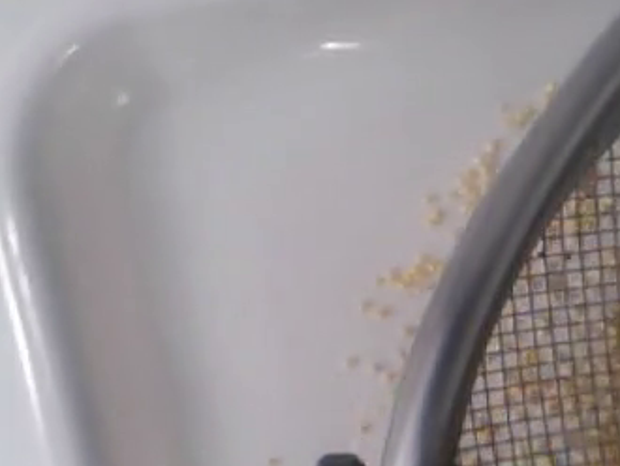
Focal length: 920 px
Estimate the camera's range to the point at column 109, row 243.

It's 157 millimetres away.

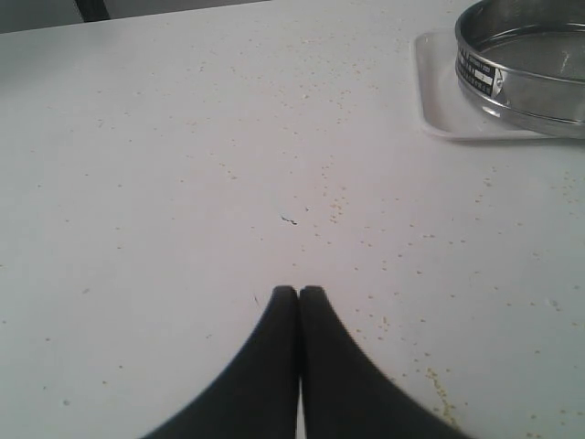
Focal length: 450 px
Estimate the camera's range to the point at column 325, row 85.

It's 467 millimetres away.

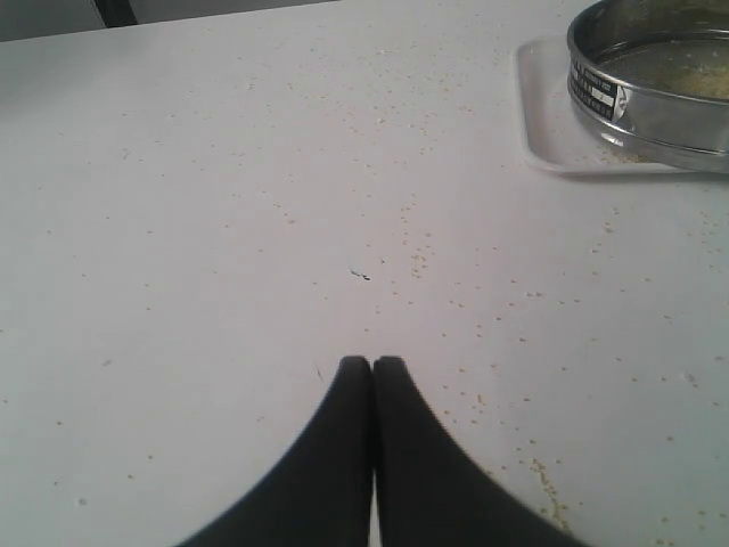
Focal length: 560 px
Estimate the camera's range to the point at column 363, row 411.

It's 91 millimetres away.

